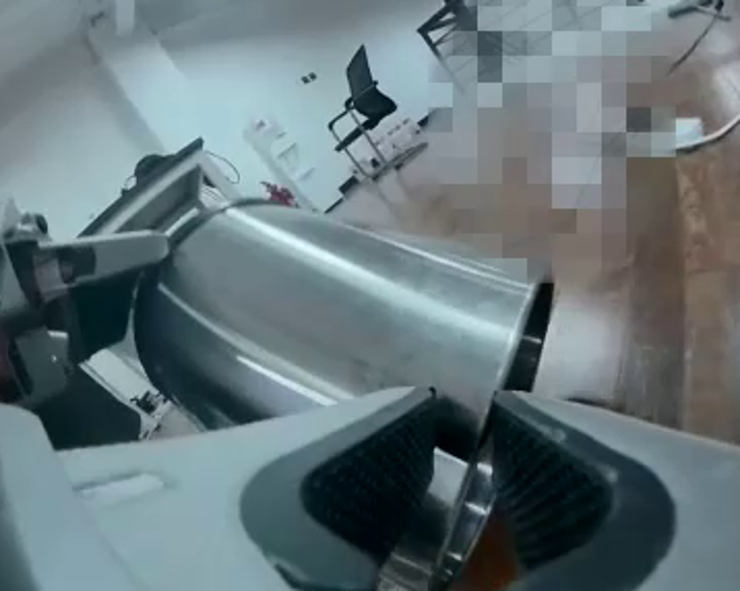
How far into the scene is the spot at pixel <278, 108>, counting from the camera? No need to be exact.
The camera is 307 cm from the spot at pixel <278, 108>.
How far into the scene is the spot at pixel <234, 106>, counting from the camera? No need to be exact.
The camera is 285 cm from the spot at pixel <234, 106>.
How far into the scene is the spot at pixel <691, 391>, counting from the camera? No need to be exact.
The camera is 17 cm from the spot at pixel <691, 391>.
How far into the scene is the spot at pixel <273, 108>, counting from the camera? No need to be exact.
The camera is 305 cm from the spot at pixel <273, 108>.
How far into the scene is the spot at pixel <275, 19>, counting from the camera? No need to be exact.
The camera is 290 cm from the spot at pixel <275, 19>.
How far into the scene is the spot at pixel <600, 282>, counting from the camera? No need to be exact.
The camera is 31 cm from the spot at pixel <600, 282>.
